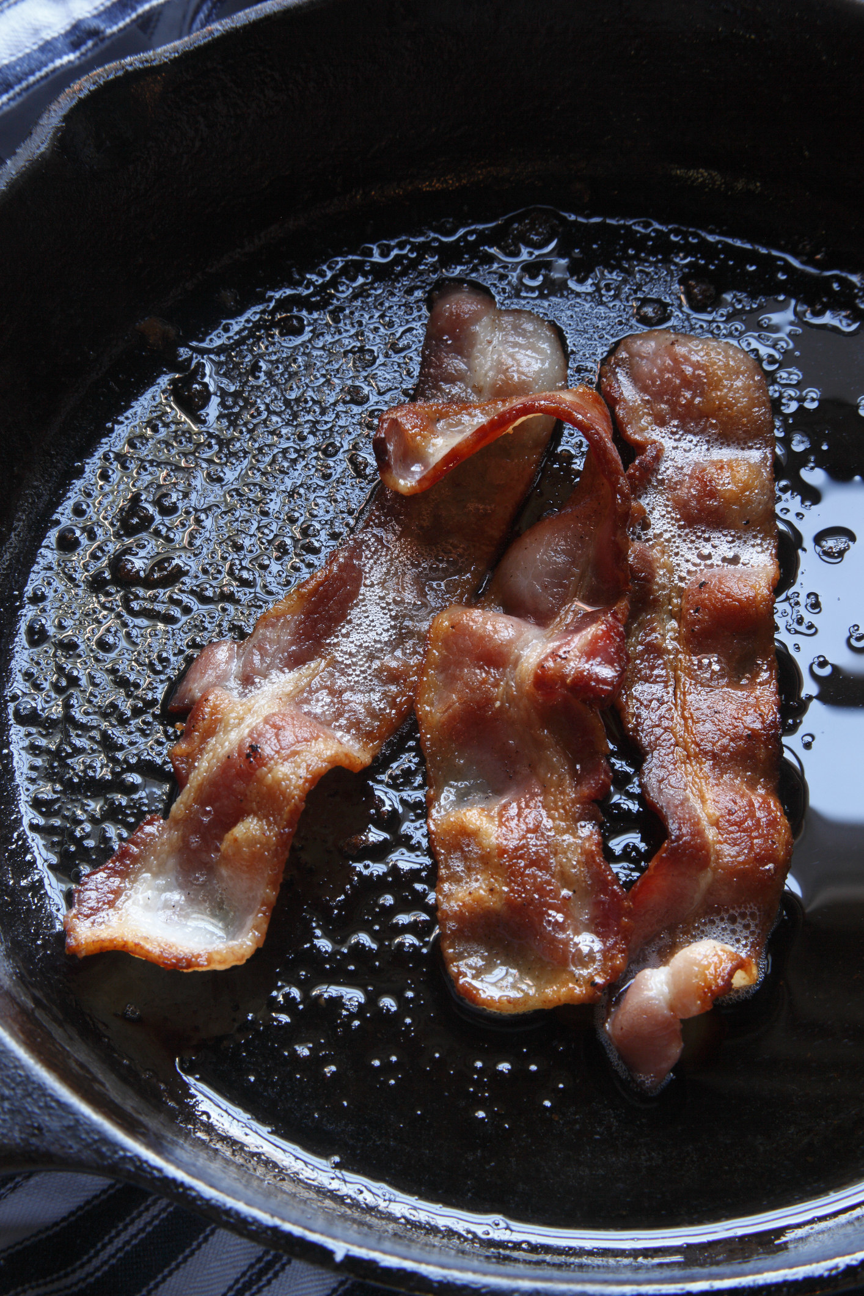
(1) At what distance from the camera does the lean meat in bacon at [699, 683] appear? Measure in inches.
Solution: I'd say 10.9 in.
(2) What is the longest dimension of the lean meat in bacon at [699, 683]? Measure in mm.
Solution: 155 mm or so.
